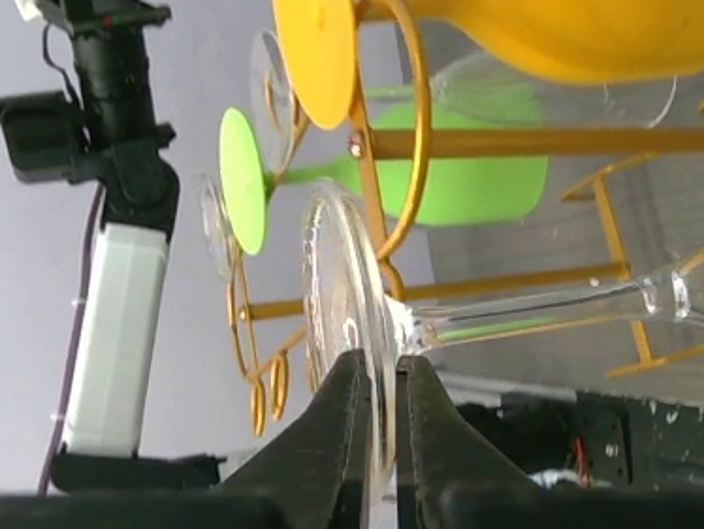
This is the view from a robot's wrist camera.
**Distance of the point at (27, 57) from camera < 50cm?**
no

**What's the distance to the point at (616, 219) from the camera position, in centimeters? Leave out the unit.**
61.4

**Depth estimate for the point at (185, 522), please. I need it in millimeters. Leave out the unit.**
36

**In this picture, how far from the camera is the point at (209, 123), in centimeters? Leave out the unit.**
93.5

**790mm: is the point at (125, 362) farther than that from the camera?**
no

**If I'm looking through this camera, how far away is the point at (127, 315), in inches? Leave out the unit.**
23.3

